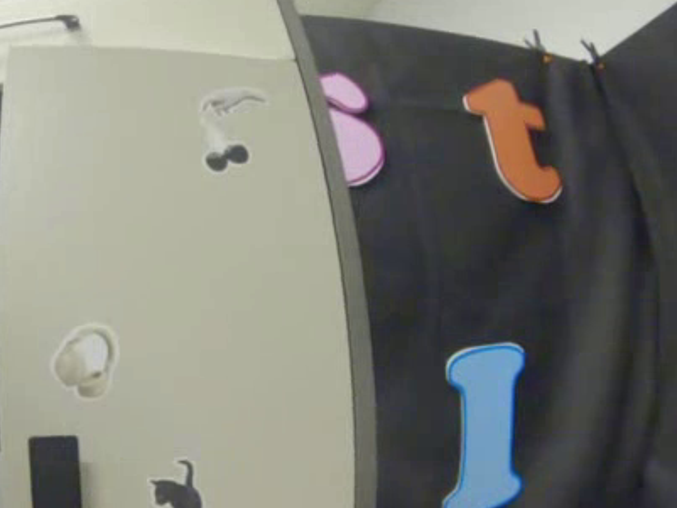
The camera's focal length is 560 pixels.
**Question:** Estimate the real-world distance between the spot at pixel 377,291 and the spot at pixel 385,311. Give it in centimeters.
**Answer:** They're about 3.5 centimeters apart.

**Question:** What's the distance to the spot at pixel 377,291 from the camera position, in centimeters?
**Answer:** It's 79.9 centimeters away.

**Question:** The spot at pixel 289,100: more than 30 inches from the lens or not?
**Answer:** nope

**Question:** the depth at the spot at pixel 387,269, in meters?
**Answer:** The depth is 0.814 meters.

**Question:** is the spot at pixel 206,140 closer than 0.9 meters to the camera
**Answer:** yep

